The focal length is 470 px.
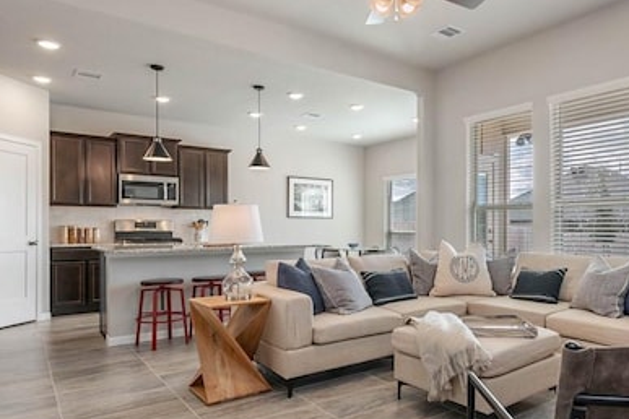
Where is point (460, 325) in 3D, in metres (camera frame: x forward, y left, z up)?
(2.72, -0.90, -0.71)

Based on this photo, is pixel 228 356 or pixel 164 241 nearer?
pixel 228 356

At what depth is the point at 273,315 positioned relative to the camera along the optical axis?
3450 mm

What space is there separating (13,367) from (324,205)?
20.7 ft

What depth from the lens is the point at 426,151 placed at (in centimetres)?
599

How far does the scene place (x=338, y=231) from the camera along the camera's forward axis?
9.98m

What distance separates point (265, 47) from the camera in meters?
4.82

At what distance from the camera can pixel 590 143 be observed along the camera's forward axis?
166 inches

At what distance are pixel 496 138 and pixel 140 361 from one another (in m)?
4.32

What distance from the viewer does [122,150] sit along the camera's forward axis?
7.70m

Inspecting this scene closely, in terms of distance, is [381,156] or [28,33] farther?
[381,156]

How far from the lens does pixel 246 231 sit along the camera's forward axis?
11.6ft

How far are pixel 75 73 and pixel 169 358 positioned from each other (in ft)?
12.0

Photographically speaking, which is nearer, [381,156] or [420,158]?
[420,158]

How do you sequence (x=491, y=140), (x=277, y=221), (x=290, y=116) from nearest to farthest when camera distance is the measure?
(x=491, y=140)
(x=290, y=116)
(x=277, y=221)

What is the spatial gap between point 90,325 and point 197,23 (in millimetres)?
3869

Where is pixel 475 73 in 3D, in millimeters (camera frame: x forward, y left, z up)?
(5476, -1941, 1619)

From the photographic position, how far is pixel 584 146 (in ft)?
14.1

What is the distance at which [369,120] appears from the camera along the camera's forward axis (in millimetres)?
7912

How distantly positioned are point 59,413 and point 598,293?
3.89m

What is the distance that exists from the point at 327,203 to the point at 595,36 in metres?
6.32

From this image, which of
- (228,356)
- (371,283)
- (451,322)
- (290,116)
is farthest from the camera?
(290,116)

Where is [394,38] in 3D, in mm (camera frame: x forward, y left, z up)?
(5057, -880, 1820)
